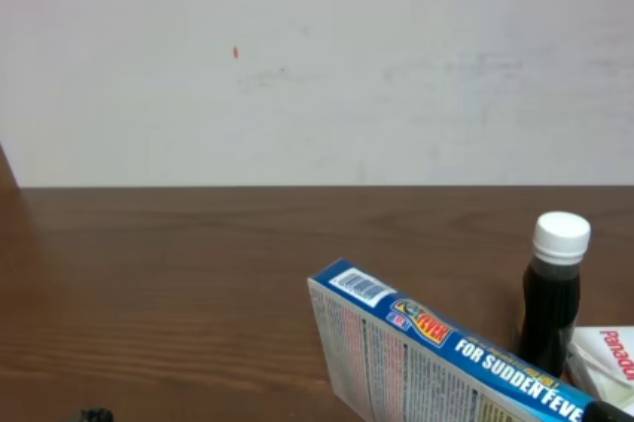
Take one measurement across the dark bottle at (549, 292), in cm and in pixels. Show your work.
Actual size ≈ 3.3 cm
Edge pixels: (524, 289), (580, 297)
Size in pixels = √((580 - 524)² + (297 - 289)²) = 57 px
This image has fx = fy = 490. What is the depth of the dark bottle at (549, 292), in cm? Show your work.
Distance = focal length · actual size / size in pixels = 490 · 3.3 / 57 = 28.4 cm
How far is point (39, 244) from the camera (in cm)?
53.4
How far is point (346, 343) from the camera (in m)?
0.27
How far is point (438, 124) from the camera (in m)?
0.56
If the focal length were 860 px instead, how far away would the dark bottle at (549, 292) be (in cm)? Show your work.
Distance = focal length · actual size / size in pixels = 860 · 3.3 / 57 = 49.8 cm
